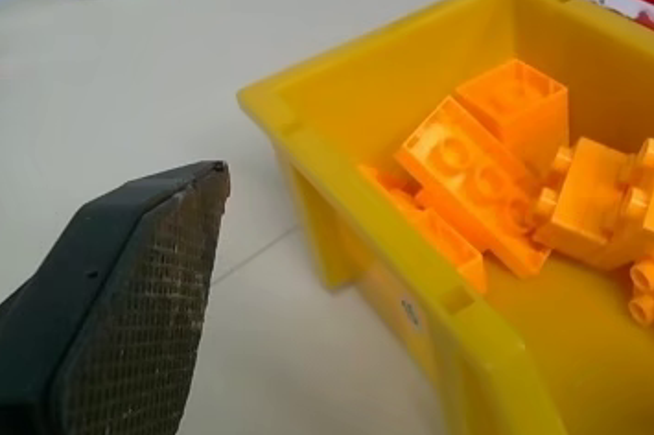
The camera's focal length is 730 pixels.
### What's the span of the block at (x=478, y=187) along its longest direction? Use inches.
2.4 inches

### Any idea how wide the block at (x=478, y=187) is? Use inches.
1.3 inches

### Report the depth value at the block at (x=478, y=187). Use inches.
9.8 inches

